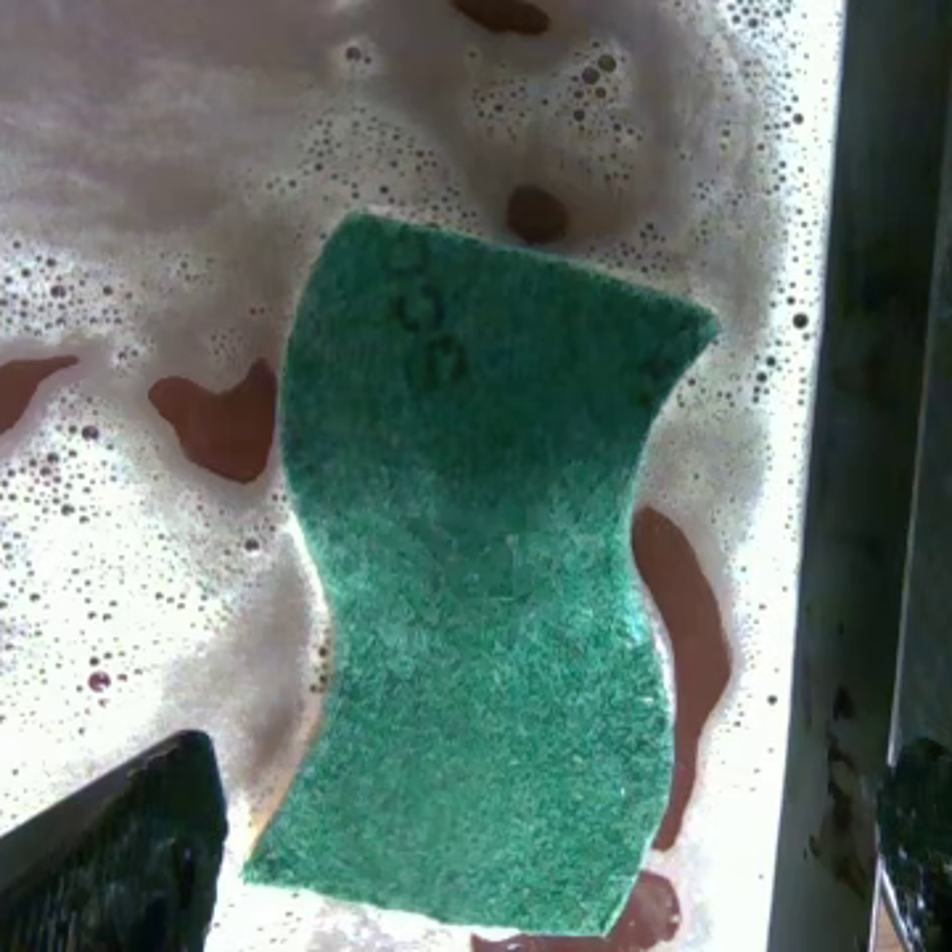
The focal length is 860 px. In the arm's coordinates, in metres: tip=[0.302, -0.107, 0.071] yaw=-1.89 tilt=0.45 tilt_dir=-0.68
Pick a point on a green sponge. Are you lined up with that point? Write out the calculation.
Green sponge: at (482, 609)
Going straight down, the gripper lands at: (498, 666)
Gap right in the image ≈ -0.003 m
Gap up in the image ≈ 0.010 m
Image right, in the arm's axes = (cos(yaw), sin(yaw)) = (cos(-1.89), sin(-1.89)) = (-0.314, -0.949)
Image up, in the arm's axes = (-sin(yaw), cos(yaw)) = (0.949, -0.314)
Move = gap right * image right + gap up * image up = -0.003 * (-0.314, -0.949) + 0.010 * (0.949, -0.314) = (0.010, 0.000) m
Goal = tip + move = (0.302, -0.107) + (0.010, 0.000) = (0.312, -0.107) m
Length of the move = sqrt(0.010^2 + 0.000^2) = 0.010 m
Lined up (within 0.02 m)? 0.010 < 0.02, so yes
